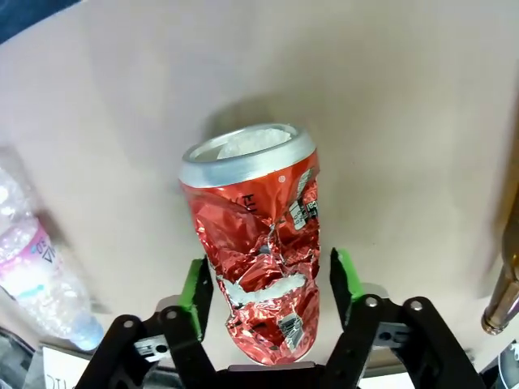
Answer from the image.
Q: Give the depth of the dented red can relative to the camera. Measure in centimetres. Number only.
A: 10.9
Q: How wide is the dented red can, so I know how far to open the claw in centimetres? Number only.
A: 4.8
